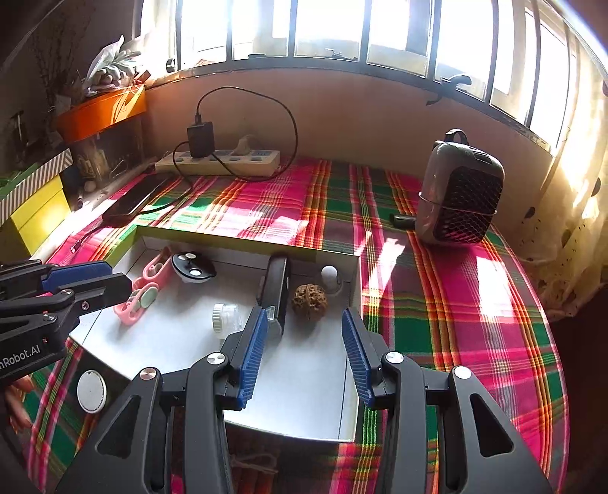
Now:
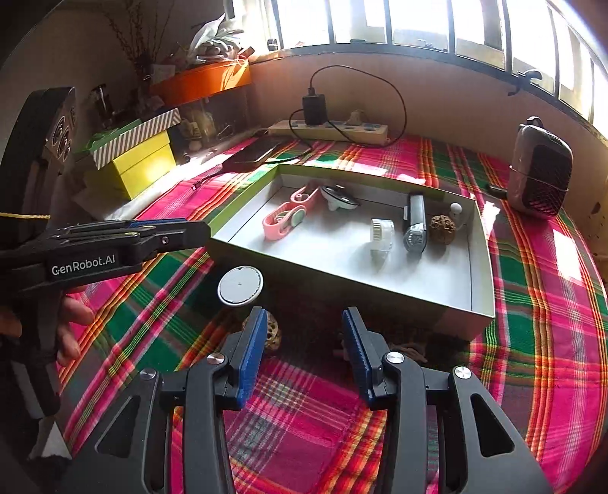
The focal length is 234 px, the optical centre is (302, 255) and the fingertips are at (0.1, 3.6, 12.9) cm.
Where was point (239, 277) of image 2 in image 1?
[89, 384]
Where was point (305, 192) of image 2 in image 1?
[160, 261]
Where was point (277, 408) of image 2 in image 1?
out of view
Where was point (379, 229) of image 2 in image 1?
[219, 320]
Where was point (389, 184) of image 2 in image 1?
[249, 246]
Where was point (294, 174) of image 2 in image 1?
[153, 236]
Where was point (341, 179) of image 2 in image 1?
[197, 243]
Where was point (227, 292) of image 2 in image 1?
[83, 398]
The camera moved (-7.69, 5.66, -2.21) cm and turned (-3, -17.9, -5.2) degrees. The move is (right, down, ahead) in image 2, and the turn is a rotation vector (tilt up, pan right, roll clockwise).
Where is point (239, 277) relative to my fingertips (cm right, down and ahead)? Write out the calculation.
Same point in image 1: (89, 384)
Lens distortion: too large to triangulate
Depth by eye ≈ 16.1 cm
Right of the camera = (x − centre x) × depth / focal length = (239 − 302) × 16.1 / 234 = -4.3 cm
Down from the camera = (y − centre y) × depth / focal length = (277 − 255) × 16.1 / 234 = 1.5 cm
Offset = (right, down, depth) − fingertips = (-4.3, 1.5, 16.1) − (0.1, 3.6, 12.9) = (-4.4, -2.1, 3.2) cm
Would the fingertips close on that exact spot? no
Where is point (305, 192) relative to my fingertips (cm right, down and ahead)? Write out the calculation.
Same point in image 1: (160, 261)
Lens distortion: too large to triangulate
Depth by eye ≈ 26.3 cm
Right of the camera = (x − centre x) × depth / focal length = (305 − 302) × 26.3 / 234 = 0.3 cm
Down from the camera = (y − centre y) × depth / focal length = (192 − 255) × 26.3 / 234 = -7.1 cm
Offset = (right, down, depth) − fingertips = (0.3, -7.1, 26.3) − (0.1, 3.6, 12.9) = (0.2, -10.7, 13.4) cm
Would the fingertips close on that exact spot? no
